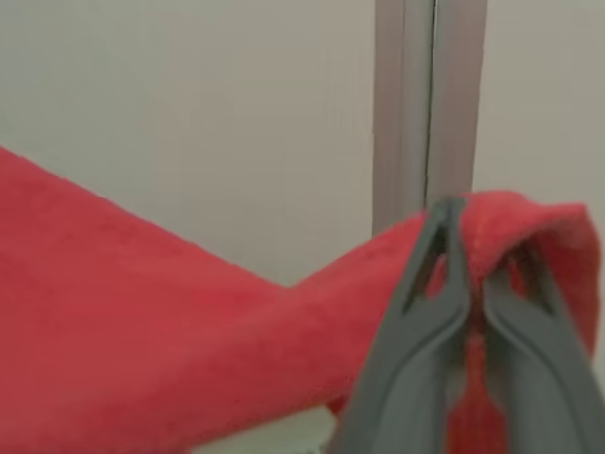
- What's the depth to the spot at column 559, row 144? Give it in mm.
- about 401 millimeters
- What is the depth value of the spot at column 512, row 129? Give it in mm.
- about 408 millimeters
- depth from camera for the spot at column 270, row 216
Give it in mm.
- about 500 millimeters
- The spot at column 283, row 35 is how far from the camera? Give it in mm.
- about 441 millimeters
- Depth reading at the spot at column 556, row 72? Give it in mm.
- about 383 millimeters
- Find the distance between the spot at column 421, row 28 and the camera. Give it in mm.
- about 408 millimeters
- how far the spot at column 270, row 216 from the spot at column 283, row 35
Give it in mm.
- about 133 millimeters
